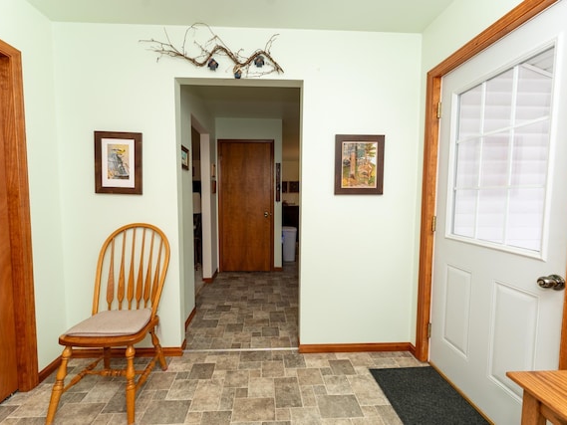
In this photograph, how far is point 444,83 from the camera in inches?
70.4

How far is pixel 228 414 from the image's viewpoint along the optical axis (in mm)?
1429

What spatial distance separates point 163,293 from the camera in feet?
6.23

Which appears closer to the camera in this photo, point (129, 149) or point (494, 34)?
point (494, 34)

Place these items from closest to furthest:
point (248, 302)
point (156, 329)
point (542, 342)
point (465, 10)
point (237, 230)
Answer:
point (542, 342) < point (465, 10) < point (156, 329) < point (248, 302) < point (237, 230)

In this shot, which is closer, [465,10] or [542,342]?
[542,342]

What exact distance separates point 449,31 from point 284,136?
11.6ft

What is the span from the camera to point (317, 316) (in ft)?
6.69

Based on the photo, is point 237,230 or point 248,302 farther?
point 237,230

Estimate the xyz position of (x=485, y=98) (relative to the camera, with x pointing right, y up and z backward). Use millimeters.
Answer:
(1130, 643, -1490)

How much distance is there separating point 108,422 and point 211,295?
1.87 m

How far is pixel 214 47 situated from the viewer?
1.82m

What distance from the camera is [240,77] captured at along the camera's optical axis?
6.10 feet

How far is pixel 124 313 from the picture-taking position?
1.58 meters

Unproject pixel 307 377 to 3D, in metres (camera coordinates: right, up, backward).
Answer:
(0.16, -1.13, -1.76)

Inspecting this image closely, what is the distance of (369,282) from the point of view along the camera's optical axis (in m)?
2.05

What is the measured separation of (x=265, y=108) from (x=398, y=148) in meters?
2.05

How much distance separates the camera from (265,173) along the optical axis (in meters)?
4.05

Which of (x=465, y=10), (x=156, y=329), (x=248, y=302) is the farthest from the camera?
(x=248, y=302)

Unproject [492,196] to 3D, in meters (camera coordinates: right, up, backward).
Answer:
(1.14, 0.09, -1.45)

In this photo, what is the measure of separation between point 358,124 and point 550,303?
1445 mm

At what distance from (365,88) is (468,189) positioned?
100 cm

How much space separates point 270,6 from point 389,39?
917 mm
